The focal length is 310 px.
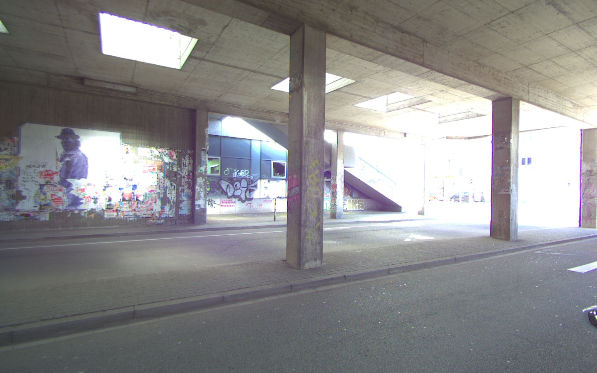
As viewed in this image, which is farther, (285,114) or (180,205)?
(180,205)

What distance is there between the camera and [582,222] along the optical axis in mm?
12912

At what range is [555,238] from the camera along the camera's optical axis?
9384 mm

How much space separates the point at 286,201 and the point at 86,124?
8960mm

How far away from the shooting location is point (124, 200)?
11.1 metres

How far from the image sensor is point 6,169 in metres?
9.48

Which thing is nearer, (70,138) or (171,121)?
(70,138)

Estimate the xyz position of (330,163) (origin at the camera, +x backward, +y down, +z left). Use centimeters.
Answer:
(-1613, -127, -159)

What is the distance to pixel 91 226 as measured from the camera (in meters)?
10.4

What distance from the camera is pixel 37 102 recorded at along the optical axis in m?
9.79

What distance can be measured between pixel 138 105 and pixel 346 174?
1229cm

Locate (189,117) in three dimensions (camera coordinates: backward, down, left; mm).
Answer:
(-12261, -2720, 4463)

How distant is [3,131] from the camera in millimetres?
9406

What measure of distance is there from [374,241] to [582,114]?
1054 centimetres

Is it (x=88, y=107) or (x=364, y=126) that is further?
(x=364, y=126)

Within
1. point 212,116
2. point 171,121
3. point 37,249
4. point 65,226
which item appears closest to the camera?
point 37,249

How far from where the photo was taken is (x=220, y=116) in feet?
53.0

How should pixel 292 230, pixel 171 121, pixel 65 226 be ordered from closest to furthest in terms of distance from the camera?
pixel 292 230 < pixel 65 226 < pixel 171 121

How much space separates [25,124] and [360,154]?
691 inches

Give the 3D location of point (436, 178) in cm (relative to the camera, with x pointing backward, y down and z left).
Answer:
(-5543, -174, -2458)

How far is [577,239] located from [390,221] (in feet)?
22.0

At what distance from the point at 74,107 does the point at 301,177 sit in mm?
9511

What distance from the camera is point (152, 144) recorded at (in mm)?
11563
